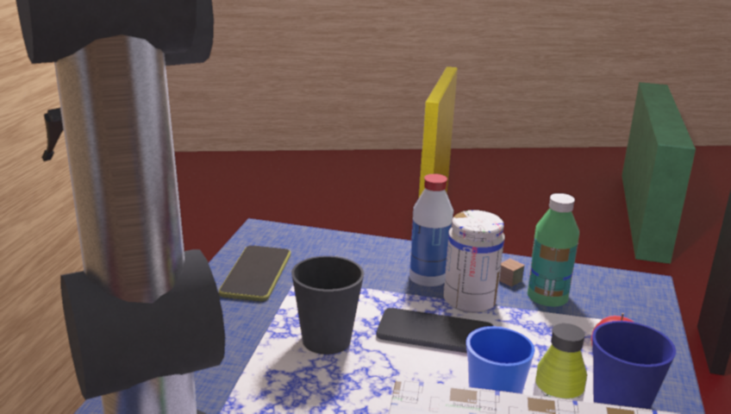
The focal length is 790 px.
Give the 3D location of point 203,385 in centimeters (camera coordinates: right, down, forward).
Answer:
(-18.0, 19.9, 87.5)

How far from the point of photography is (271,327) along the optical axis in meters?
0.987

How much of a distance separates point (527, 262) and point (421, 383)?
597 mm

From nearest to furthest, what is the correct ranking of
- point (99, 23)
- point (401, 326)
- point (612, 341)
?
point (99, 23) < point (612, 341) < point (401, 326)

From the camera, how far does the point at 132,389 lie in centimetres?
65.4

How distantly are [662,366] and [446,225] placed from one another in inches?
13.85

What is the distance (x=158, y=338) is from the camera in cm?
63.0

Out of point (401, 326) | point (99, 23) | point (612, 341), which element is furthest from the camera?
point (401, 326)

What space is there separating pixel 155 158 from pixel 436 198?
516 mm

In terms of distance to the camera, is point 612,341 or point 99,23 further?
point 612,341

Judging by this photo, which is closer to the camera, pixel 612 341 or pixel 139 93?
pixel 139 93

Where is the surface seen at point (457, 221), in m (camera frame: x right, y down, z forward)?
(0.118, 0.018, 1.008)

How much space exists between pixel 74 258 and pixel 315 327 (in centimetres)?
48.8

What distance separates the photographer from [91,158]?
1.933 ft

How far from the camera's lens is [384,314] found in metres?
1.008

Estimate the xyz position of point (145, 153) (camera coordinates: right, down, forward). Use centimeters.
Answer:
(-16.7, -4.1, 59.8)

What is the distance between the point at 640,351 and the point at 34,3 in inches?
27.52

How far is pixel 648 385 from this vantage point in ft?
2.673

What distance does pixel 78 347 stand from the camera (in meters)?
0.618

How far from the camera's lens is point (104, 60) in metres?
0.566

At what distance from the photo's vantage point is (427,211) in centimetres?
105.4

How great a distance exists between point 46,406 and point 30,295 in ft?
0.624

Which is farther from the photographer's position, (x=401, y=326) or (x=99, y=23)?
(x=401, y=326)
